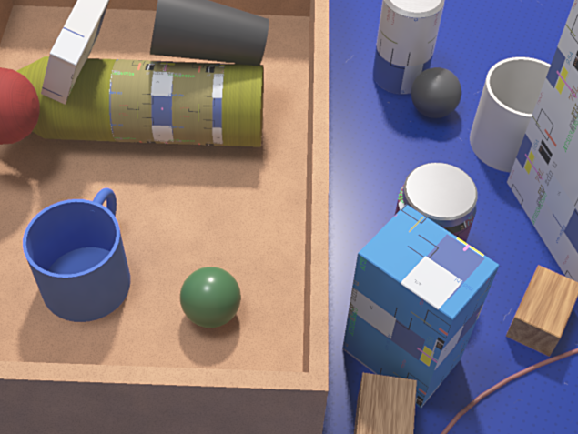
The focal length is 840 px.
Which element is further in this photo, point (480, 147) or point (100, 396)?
point (480, 147)

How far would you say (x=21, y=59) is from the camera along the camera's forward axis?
1004 millimetres

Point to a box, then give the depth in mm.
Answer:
(415, 301), 646 mm

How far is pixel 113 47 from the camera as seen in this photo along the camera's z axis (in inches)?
40.17

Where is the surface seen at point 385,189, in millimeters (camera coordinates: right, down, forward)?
(103, -29, 904)

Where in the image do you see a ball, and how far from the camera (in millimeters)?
[436,92], 925 millimeters

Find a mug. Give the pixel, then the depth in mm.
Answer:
(501, 122), 874 mm

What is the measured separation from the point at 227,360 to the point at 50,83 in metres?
0.327

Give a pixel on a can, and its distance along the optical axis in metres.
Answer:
(405, 41), 0.920 metres

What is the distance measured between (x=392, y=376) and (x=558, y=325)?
0.159m

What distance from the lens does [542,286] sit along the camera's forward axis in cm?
79.1

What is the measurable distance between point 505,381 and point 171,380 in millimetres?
338

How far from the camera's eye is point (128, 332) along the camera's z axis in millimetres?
790

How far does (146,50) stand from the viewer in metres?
1.019

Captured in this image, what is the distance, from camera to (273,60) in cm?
101.4

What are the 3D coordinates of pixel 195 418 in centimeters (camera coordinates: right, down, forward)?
(-6.9, 14.9, 62.4)

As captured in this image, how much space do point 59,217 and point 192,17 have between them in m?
0.236

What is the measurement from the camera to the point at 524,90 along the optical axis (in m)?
0.936

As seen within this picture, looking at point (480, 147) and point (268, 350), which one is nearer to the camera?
point (268, 350)

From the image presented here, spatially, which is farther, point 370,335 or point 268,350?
point 268,350

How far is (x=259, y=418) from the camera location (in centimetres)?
62.0
